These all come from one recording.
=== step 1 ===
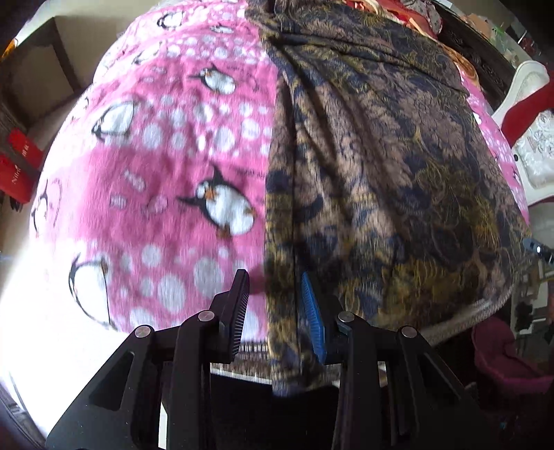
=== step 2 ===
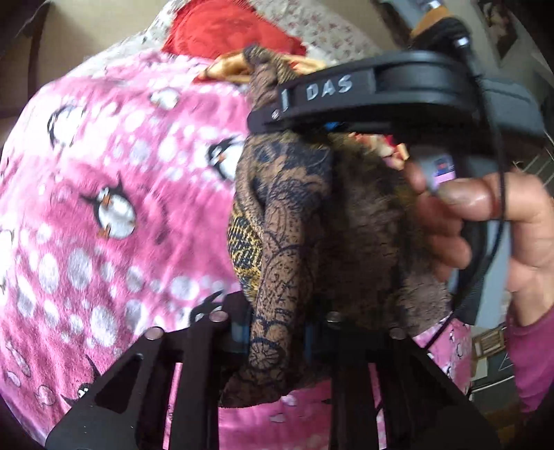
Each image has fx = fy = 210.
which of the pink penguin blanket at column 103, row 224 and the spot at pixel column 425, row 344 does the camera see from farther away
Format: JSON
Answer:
{"value": "spot at pixel column 425, row 344"}
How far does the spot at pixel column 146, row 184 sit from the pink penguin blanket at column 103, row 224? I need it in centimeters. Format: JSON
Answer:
{"value_cm": 4.7}
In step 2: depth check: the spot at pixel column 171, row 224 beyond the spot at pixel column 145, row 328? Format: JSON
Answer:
{"value": true}
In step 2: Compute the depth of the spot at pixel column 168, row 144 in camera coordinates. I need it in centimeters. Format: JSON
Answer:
{"value_cm": 15.4}
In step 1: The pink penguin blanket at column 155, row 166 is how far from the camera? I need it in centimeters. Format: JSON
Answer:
{"value_cm": 14.2}
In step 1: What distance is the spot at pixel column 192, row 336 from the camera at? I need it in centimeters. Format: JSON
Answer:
{"value_cm": 6.6}
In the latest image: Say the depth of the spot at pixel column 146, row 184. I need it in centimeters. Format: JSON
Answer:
{"value_cm": 14.0}
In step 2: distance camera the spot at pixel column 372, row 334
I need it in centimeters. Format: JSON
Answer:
{"value_cm": 6.7}
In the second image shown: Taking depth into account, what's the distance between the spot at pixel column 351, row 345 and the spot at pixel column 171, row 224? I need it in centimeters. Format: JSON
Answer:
{"value_cm": 13.4}
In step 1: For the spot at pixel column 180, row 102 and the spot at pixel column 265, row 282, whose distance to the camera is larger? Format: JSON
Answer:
{"value": "spot at pixel column 180, row 102"}
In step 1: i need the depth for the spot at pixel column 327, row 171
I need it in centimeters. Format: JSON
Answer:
{"value_cm": 17.1}
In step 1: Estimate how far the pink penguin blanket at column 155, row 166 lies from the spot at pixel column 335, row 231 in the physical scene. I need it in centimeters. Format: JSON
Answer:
{"value_cm": 14.8}
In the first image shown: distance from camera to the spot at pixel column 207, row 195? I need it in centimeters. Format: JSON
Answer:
{"value_cm": 15.0}
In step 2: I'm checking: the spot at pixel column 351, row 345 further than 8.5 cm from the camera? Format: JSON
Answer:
{"value": false}
